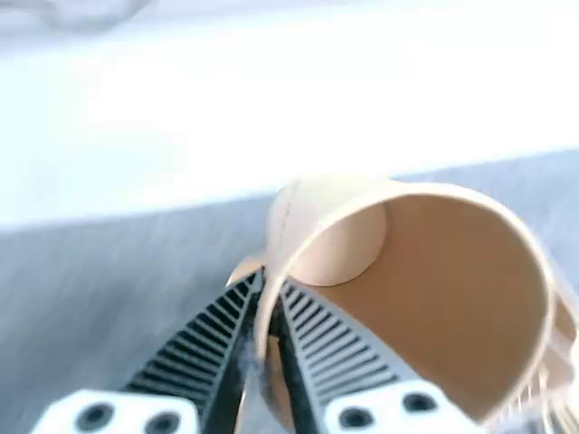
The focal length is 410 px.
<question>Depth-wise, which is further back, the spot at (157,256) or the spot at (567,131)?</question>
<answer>The spot at (567,131).</answer>
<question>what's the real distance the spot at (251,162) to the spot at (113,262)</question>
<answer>19.2 centimetres.</answer>
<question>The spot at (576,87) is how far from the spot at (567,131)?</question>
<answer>7.3 centimetres.</answer>
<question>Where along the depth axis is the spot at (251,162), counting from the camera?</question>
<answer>48.1 centimetres.</answer>
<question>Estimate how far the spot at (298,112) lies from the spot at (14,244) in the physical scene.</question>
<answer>36.4 centimetres.</answer>
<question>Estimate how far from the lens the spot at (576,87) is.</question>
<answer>48.0 centimetres.</answer>
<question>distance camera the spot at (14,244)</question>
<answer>48.1 centimetres.</answer>
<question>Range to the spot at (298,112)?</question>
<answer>43.9 centimetres.</answer>
